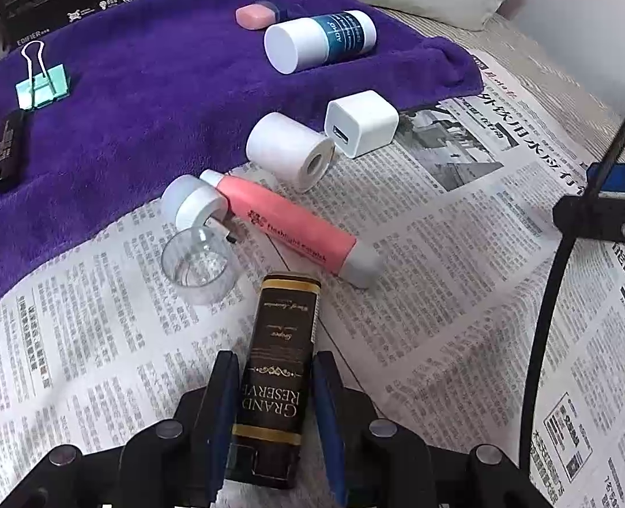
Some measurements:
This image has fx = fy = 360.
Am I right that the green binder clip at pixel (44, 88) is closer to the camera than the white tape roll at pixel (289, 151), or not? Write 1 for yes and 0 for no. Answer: 0
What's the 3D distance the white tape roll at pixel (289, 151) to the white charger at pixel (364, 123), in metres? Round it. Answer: Around 0.04 metres.
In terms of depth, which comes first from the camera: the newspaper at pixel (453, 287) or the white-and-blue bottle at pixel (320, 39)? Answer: The newspaper is closer.
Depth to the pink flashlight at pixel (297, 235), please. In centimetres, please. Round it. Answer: Its depth is about 14 centimetres.
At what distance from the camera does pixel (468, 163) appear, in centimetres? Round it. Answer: 20 centimetres.
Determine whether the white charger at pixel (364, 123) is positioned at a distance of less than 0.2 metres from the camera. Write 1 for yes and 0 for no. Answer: 1
